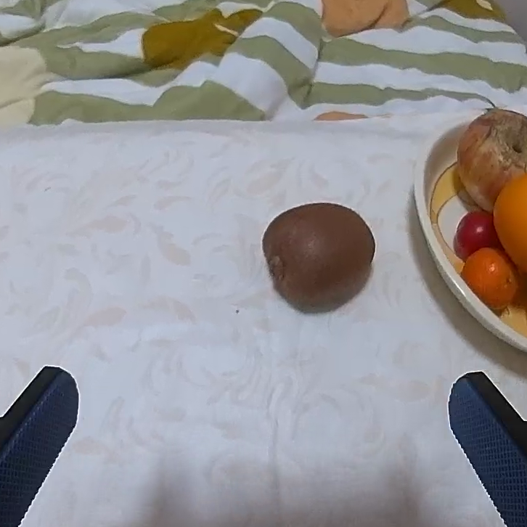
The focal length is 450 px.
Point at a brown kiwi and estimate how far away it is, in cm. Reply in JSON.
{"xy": [319, 248], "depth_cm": 22.5}
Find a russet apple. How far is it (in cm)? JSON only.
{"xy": [500, 146], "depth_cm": 24.6}
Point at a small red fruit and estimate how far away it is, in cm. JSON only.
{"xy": [476, 229], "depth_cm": 25.0}
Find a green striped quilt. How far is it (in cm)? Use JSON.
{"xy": [141, 19], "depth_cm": 67.9}
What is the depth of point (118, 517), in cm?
17.7
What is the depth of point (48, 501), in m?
0.176
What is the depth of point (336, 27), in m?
0.738
